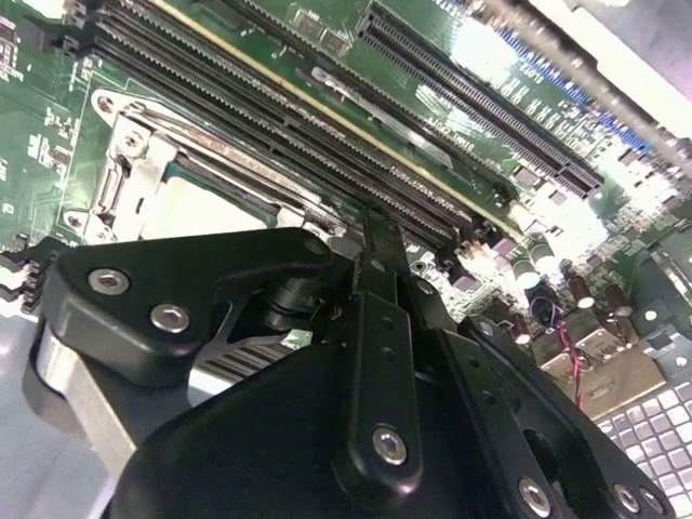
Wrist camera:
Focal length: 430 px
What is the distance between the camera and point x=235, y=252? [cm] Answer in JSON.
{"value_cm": 9.5}

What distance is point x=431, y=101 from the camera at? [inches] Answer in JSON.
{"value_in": 5.3}

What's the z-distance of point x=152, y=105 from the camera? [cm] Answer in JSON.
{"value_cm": 14.1}

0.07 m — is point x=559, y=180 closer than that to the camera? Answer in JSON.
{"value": false}

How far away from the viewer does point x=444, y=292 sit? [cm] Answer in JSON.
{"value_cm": 18.4}

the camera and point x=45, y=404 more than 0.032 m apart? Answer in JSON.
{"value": true}

